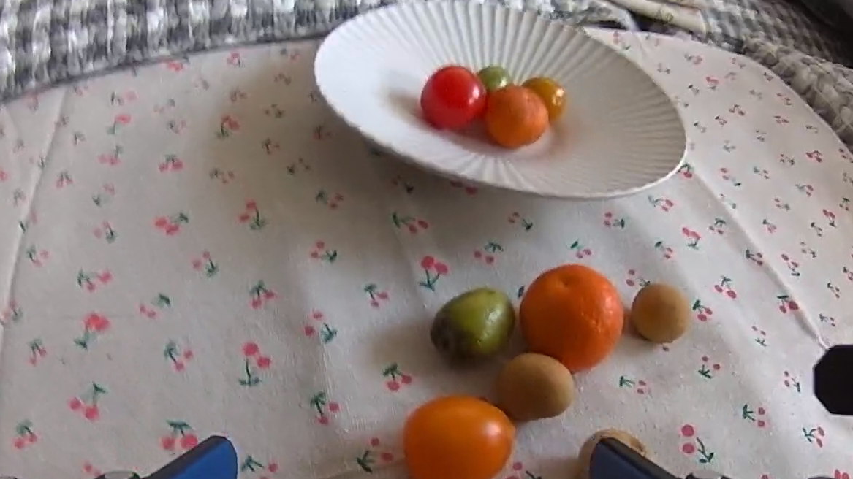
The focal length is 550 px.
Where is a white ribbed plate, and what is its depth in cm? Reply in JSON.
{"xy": [617, 141], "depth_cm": 28.9}
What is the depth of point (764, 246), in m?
0.28
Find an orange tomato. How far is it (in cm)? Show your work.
Location: (458, 441)
Edge pixels: (403, 444), (512, 444)
Size in pixels = 512 - 403 = 109 px
True size: about 3.6 cm
Depth = focal length * true size / size in pixels = 550 * 3.6 / 109 = 18.2 cm
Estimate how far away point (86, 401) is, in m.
0.19
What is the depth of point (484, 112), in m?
0.29
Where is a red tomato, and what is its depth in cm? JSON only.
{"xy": [455, 91], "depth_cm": 27.7}
